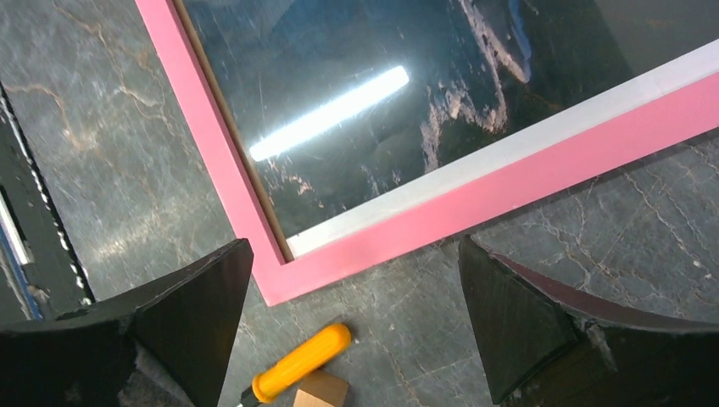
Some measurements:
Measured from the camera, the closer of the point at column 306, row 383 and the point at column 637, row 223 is the point at column 637, row 223.
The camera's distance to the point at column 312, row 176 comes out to 21.2 cm.
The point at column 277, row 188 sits 21.8 cm from the camera.
